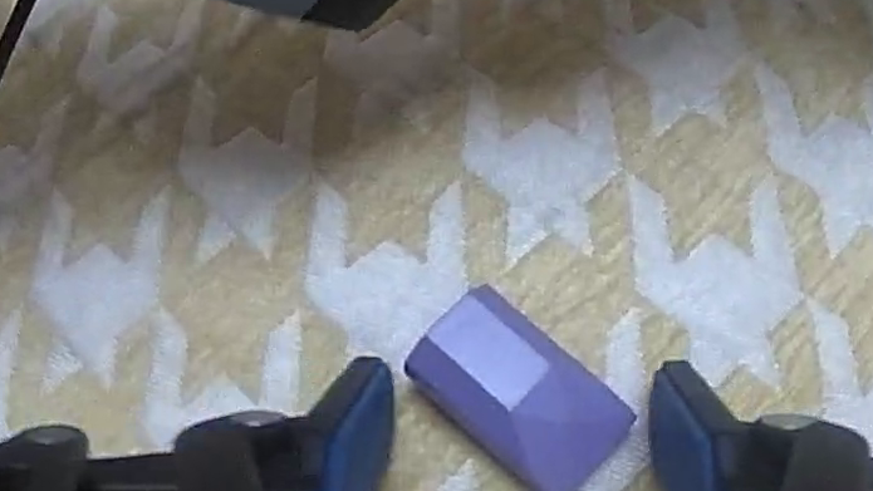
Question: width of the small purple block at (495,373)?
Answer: 2.2 cm.

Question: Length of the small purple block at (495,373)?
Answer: 3.8 cm.

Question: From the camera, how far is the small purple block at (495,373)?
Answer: 15.6 cm.

